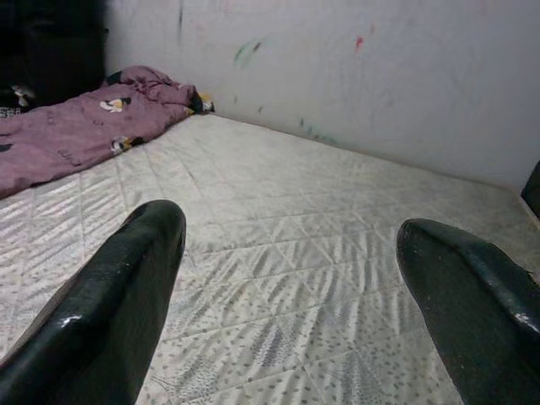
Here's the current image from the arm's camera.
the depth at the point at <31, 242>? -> Looks like 664 millimeters.
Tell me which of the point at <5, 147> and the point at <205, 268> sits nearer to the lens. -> Closer: the point at <205, 268>
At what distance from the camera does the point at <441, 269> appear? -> That's 82 millimeters.
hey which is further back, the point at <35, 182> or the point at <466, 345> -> The point at <35, 182>, I'd say.
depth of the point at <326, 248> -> Its depth is about 786 millimeters.
